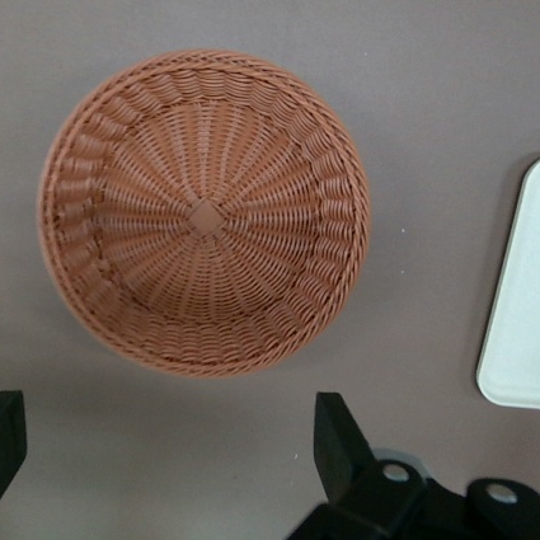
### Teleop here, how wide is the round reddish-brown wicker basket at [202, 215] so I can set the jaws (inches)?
11.4 inches

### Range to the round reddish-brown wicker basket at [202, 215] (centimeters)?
48.2 centimeters

